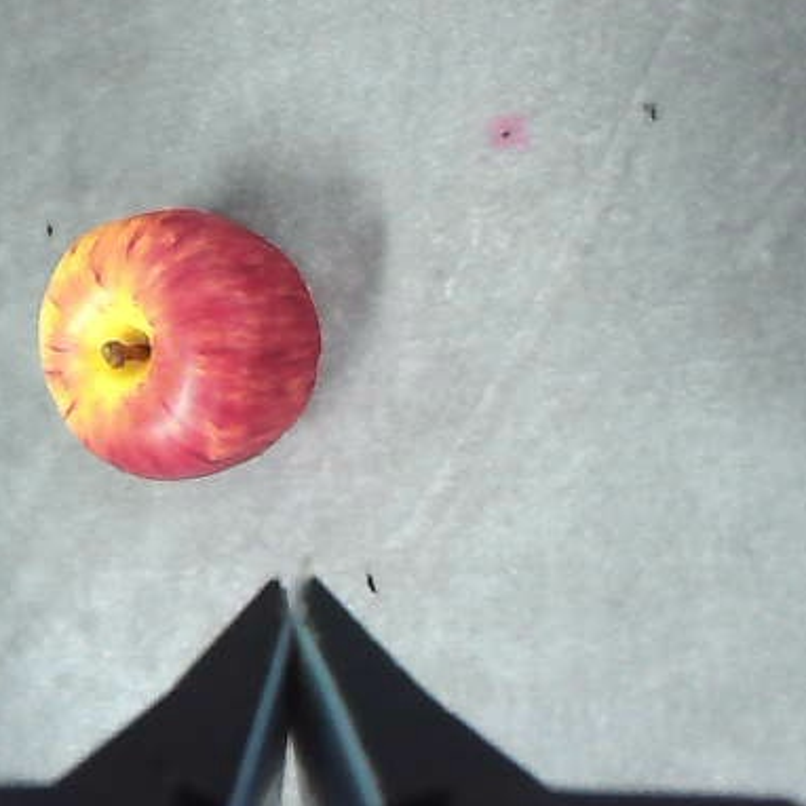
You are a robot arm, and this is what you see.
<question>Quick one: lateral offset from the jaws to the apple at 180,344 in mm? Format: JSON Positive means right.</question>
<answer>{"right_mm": -29}</answer>
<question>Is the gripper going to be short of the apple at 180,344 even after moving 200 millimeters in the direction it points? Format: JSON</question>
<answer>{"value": false}</answer>
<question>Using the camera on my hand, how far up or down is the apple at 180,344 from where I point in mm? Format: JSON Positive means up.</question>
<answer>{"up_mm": 4}</answer>
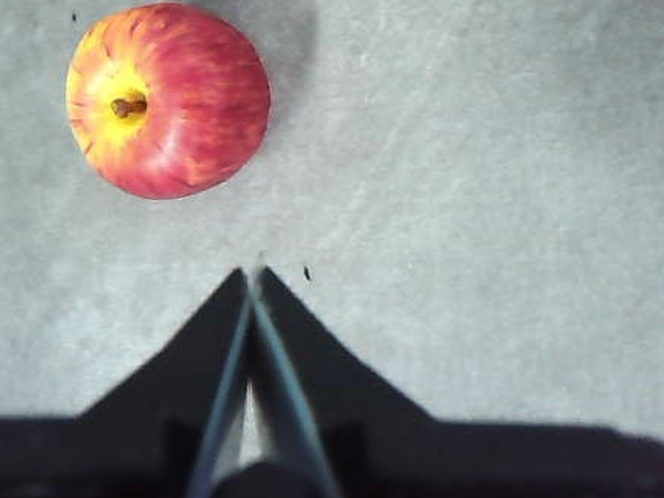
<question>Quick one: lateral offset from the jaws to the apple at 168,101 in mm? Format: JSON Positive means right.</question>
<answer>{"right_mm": -29}</answer>
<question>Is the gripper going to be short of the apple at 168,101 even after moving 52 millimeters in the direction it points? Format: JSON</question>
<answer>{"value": true}</answer>
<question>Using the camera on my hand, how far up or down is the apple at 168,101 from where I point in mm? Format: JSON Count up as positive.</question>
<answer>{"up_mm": 4}</answer>
